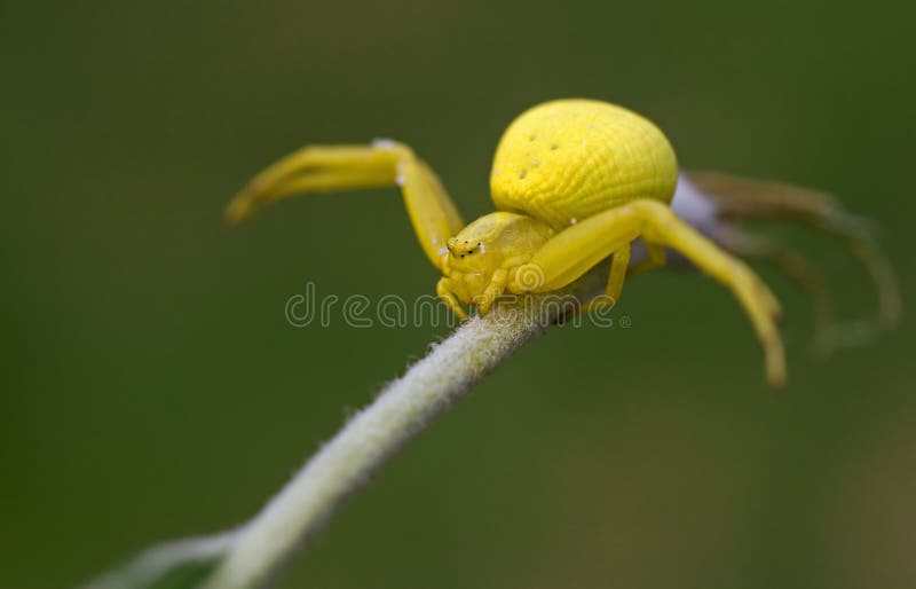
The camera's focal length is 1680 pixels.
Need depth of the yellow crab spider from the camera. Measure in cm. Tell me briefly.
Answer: Roughly 5.5 cm from the viewpoint.
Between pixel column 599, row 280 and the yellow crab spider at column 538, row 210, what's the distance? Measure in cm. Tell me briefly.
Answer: approx 0.3 cm
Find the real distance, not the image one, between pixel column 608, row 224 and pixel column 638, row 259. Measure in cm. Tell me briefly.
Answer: Roughly 0.3 cm in a straight line.
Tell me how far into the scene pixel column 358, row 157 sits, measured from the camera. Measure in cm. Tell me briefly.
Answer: Looks like 6.2 cm.
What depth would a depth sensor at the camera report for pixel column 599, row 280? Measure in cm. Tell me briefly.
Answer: 5.5 cm or so.
